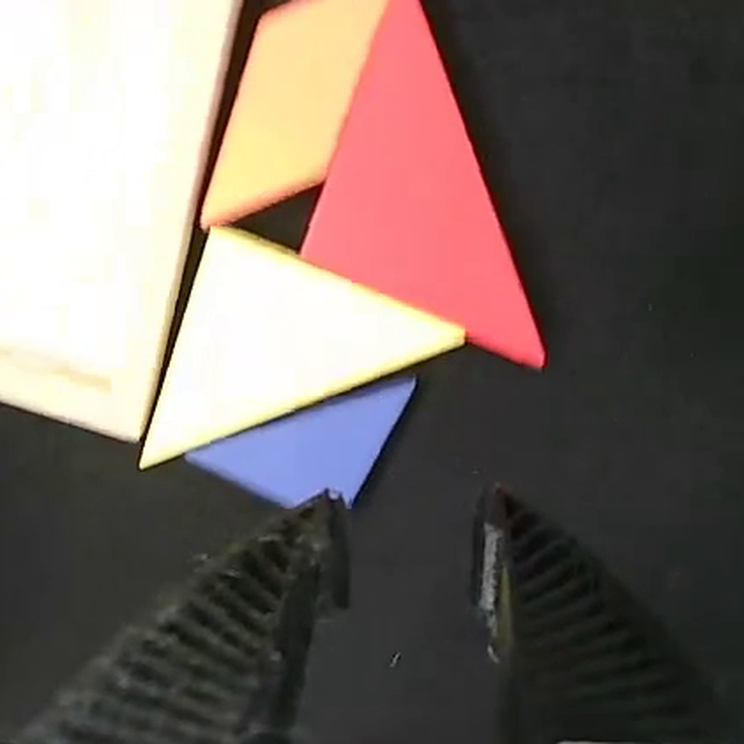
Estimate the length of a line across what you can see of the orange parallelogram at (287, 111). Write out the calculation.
Actual size ≈ 2.6 cm
Edge pixels: (236, 92), (339, 130)
Size in the image = √((339 - 236)² + (130 - 92)²) = 110 px
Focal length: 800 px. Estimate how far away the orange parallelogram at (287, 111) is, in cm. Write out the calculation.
Depth = focal length · actual size / size in the image = 800 · 2.6 / 110 = 18.9 cm
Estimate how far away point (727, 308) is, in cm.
21.2
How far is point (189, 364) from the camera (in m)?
0.215
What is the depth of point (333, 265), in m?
0.207
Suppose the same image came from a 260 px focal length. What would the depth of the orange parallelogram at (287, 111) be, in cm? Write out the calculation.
Depth = focal length · actual size / size in the image = 260 · 2.6 / 110 = 6.1 cm
